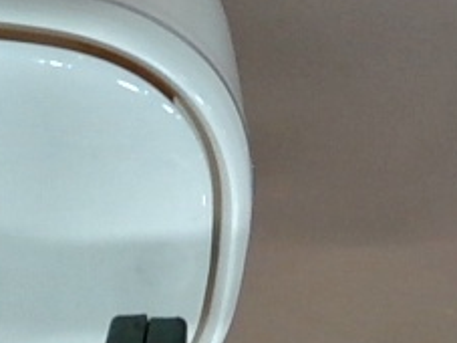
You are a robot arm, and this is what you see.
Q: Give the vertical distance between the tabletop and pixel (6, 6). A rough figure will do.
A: It's 13 centimetres up.
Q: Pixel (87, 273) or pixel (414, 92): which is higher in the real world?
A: It's pixel (87, 273).
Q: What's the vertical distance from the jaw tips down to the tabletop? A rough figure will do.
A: I'd estimate 18 centimetres.
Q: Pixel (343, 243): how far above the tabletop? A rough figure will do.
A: Its height is 0 centimetres.
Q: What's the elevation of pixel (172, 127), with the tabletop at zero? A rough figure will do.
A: It's 14 centimetres up.
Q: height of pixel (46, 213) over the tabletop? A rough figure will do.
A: Its height is 14 centimetres.
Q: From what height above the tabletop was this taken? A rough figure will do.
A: The camera is at 30 centimetres.
